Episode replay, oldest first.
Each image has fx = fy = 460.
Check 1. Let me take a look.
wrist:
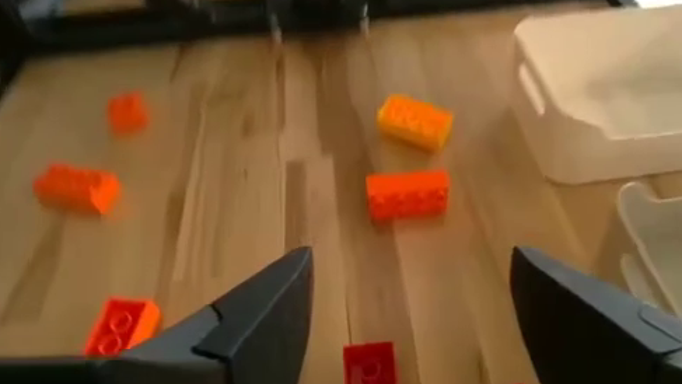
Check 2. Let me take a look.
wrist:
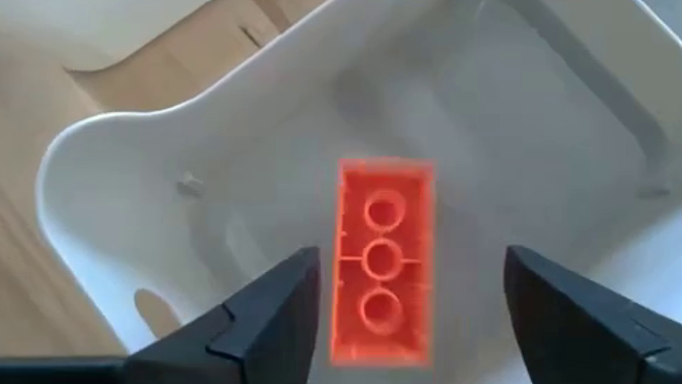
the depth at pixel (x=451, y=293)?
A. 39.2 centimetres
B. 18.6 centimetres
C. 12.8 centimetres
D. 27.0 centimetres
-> B.
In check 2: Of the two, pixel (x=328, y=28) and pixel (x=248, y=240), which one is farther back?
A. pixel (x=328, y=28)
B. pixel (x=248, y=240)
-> B.
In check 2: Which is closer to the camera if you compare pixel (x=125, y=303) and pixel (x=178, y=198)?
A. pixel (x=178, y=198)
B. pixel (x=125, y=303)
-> B.
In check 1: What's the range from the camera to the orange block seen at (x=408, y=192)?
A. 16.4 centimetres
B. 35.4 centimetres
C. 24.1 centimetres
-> B.
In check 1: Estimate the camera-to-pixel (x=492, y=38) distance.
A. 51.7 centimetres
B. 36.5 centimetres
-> A.
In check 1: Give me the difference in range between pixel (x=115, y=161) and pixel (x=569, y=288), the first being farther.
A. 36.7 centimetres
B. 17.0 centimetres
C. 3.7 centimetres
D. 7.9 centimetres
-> A.
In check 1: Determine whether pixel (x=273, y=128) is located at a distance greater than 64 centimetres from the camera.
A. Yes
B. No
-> B.
